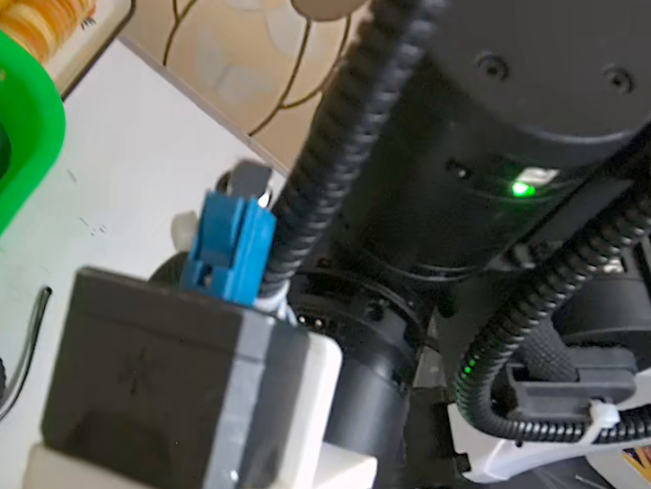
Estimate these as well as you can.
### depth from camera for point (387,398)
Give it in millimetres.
The depth is 174 millimetres.

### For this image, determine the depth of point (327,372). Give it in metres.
Around 0.100 metres.

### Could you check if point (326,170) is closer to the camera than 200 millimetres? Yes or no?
yes

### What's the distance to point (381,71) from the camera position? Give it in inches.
Around 3.7 inches.

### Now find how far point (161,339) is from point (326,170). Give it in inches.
Approximately 1.6 inches.

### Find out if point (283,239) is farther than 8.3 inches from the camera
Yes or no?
no

